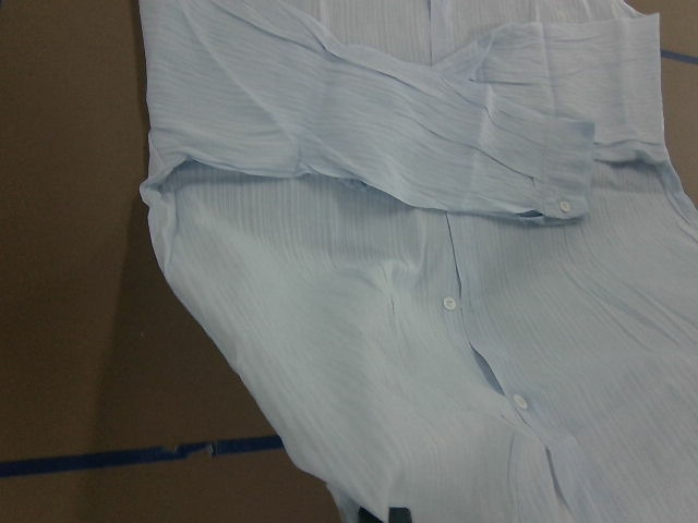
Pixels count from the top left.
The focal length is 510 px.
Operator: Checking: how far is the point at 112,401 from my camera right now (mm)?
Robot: Around 357 millimetres
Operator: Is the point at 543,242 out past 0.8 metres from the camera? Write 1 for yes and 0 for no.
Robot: 0
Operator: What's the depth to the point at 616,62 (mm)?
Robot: Around 570 millimetres
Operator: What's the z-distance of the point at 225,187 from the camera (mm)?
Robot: Around 403 millimetres
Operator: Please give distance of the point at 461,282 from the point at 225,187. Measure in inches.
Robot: Around 8.8 inches
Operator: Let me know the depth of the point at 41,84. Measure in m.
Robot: Around 0.370 metres
